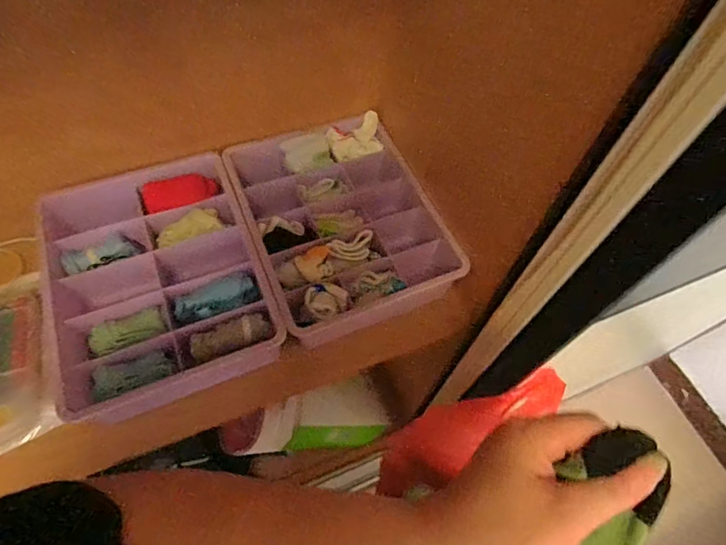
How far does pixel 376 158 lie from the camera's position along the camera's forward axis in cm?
66.9

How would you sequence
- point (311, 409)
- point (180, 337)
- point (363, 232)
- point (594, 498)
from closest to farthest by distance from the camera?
point (594, 498), point (180, 337), point (363, 232), point (311, 409)

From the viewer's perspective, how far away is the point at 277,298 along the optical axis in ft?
1.752

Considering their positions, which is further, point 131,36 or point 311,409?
point 311,409

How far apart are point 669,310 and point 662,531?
0.759 metres

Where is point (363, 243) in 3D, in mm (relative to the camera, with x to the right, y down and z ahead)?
(1, -38, 595)

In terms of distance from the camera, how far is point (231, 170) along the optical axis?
2.019 ft

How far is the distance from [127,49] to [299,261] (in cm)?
37.6

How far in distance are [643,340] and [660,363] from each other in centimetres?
21.4

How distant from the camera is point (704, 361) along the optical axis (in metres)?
1.285

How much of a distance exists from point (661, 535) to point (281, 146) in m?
1.629

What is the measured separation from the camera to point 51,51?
54.1cm

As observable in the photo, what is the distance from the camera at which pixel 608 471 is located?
222 mm

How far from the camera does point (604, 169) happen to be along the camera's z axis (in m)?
0.306

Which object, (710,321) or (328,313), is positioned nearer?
(328,313)

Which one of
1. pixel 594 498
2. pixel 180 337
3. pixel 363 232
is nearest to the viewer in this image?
pixel 594 498

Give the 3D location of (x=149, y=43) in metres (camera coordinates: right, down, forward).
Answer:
(-0.295, -0.317, 0.633)

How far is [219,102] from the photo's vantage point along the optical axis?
755 millimetres

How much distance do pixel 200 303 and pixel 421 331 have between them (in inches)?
11.70

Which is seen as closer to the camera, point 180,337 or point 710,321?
point 180,337

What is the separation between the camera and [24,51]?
514 millimetres

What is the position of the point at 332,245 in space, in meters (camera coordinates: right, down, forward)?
(-0.039, -0.034, 0.592)

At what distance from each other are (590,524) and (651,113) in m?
0.222
